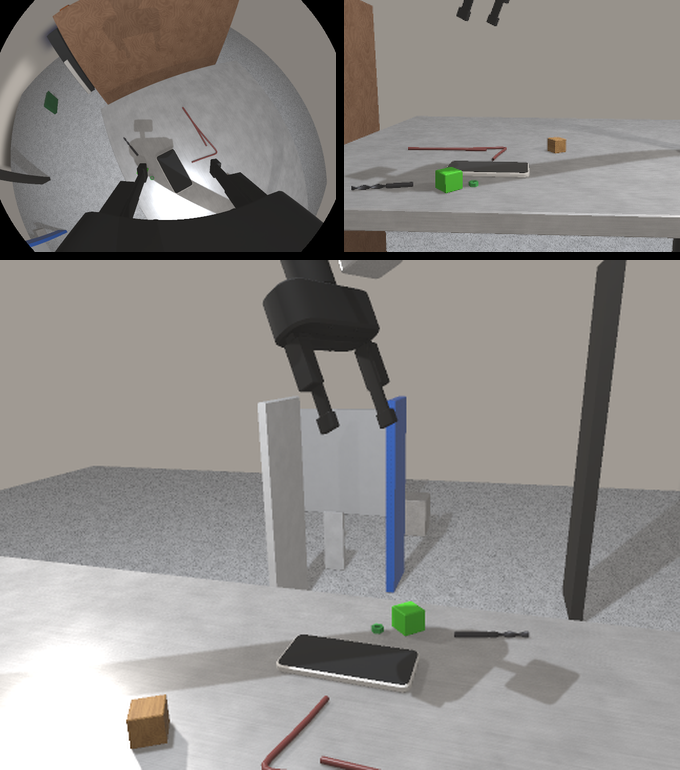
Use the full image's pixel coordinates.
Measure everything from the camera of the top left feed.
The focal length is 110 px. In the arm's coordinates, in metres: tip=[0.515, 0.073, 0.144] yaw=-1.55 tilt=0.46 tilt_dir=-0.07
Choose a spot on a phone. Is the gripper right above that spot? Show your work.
Phone: pixel (174, 170)
Spot straight below the gripper: (170, 168)
Error right in the picture ~ 0.013 m
Error up in the picture ~ -0.008 m
Picture right, in the arm's axes = (cos(yaw), sin(yaw)) = (cos(-1.55), sin(-1.55)) = (0.021, -1.000)
Picture up, in the arm's axes = (-sin(yaw), cos(yaw)) = (1.000, 0.021)
Move = error right * picture right + error up * picture up = 0.013 * (0.021, -1.000) + (-0.008) * (1.000, 0.021) = (-0.008, -0.013) m
Target = tip + move = (0.515, 0.073) + (-0.008, -0.013) = (0.507, 0.060) m
Distance to move = sqrt((-0.008)**2 + (-0.013)**2) = 0.015 m
Lined up (within 0.02 m)? 0.015 < 0.02, so yes
